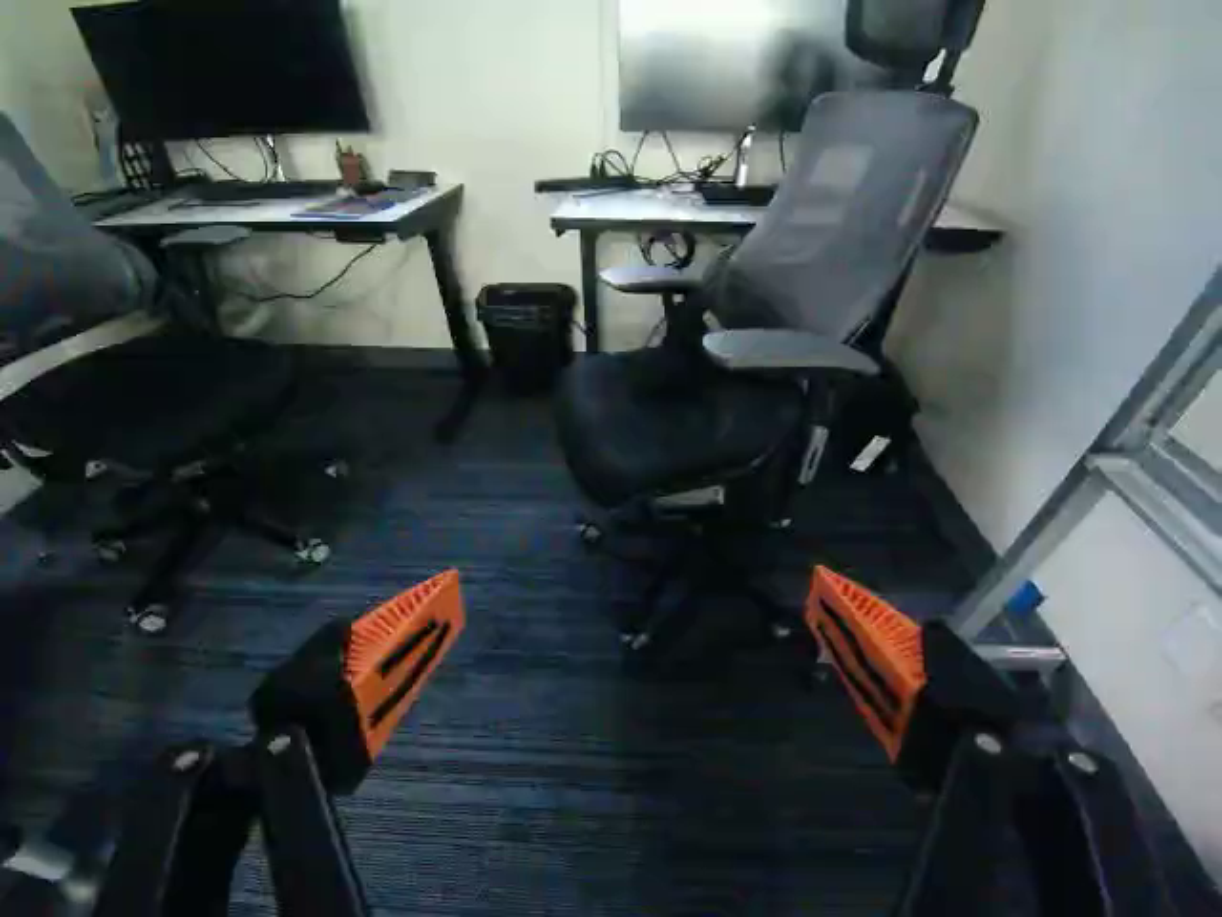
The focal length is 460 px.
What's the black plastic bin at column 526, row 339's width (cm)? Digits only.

33

